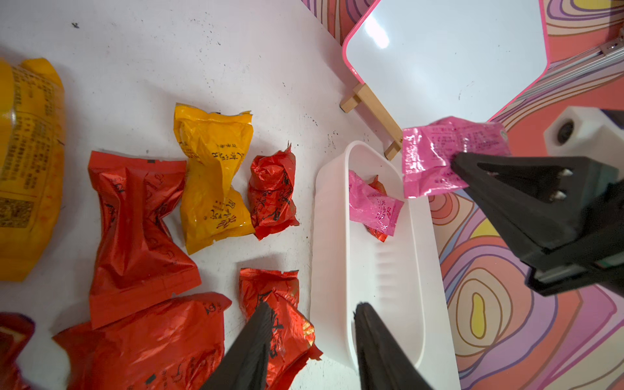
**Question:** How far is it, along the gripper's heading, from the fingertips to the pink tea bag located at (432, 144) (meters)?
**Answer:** 0.116 m.

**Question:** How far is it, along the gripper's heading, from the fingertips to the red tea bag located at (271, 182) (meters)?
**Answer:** 0.125 m.

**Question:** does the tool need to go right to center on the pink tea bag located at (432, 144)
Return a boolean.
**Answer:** True

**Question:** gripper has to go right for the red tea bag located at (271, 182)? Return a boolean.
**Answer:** False

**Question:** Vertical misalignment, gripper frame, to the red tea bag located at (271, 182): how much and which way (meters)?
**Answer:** Up by 0.003 m.

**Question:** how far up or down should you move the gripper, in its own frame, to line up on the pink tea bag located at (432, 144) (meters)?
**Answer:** Up by 0.040 m.

